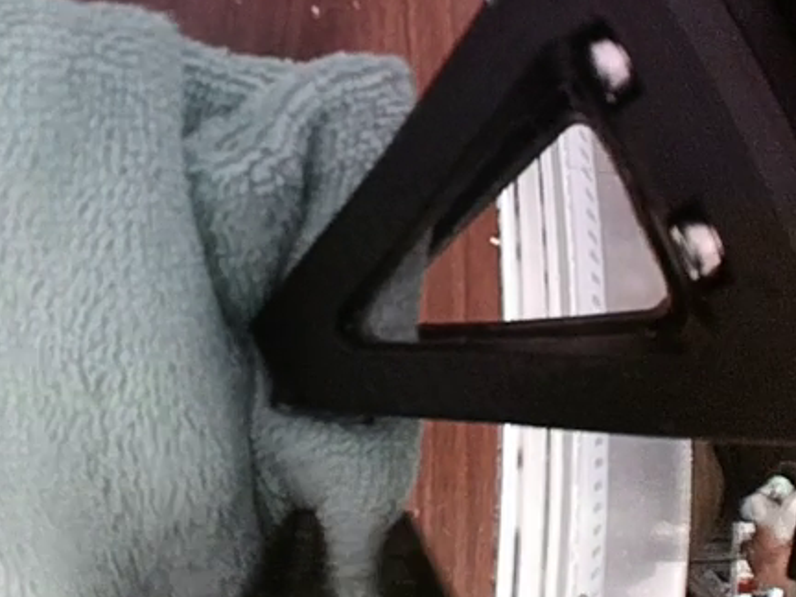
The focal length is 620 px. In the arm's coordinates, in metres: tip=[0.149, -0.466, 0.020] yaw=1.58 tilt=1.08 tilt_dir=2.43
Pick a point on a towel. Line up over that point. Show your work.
Towel: at (23, 205)
Going straight down, the gripper lands at: (346, 540)
Error right in the picture ≈ -0.057 m
Error up in the picture ≈ 0.044 m
Picture right, in the arm's axes = (cos(yaw), sin(yaw)) = (cos(1.58), sin(1.58)) = (-0.009, 1.000)
Picture up, in the arm's axes = (-sin(yaw), cos(yaw)) = (-1.000, -0.009)
Move = error right × picture right + error up × picture up = -0.057 × (-0.009, 1.000) + 0.044 × (-1.000, -0.009) = (-0.043, -0.057) m
Goal = tip + move = (0.149, -0.466) + (-0.043, -0.057) = (0.106, -0.523) m
Distance to move = √((-0.043)² + (-0.057)²) = 0.071 m
Lined up before the move (within 0.02 m)? 0.071 ≥ 0.02, so no
